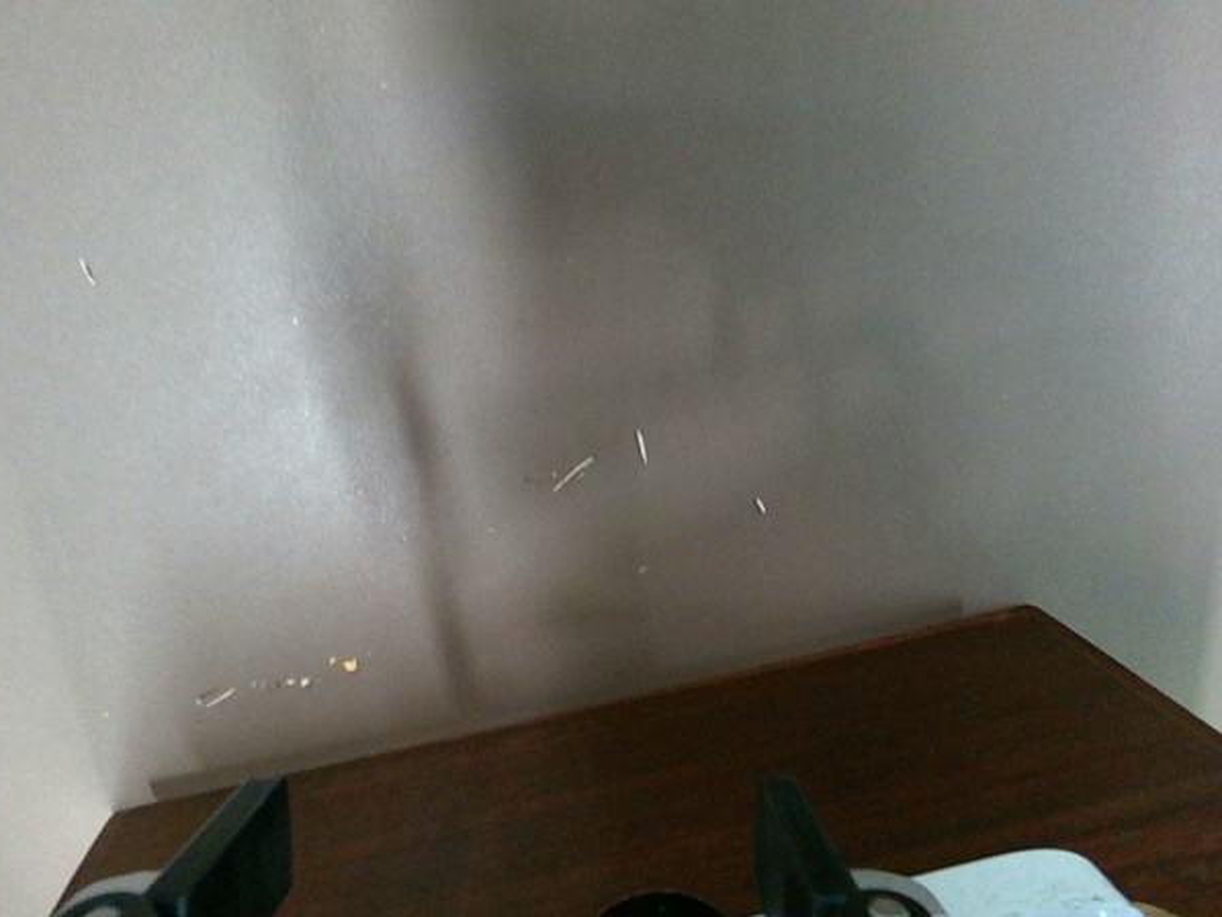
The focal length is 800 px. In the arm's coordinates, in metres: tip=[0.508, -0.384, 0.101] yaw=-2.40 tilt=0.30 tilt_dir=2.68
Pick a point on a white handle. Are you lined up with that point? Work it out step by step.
White handle: at (979, 901)
Where the gripper would land: (504, 567)
Offset right in the image ≈ 0.083 m
Offset up in the image ≈ -0.007 m
Image right, in the arm's axes = (cos(yaw), sin(yaw)) = (cos(-2.40), sin(-2.40)) = (-0.737, -0.675)
Image up, in the arm's axes = (-sin(yaw), cos(yaw)) = (0.675, -0.737)
Move = offset right × image right + offset up × image up = 0.083 × (-0.737, -0.675) + (-0.007) × (0.675, -0.737) = (-0.066, -0.051) m
Goal = tip + move = (0.508, -0.384) + (-0.066, -0.051) = (0.442, -0.435) m
Length of the move = √((-0.066)² + (-0.051)²) = 0.083 m
Lined up (within 0.02 m)? 0.083 ≥ 0.02, so no
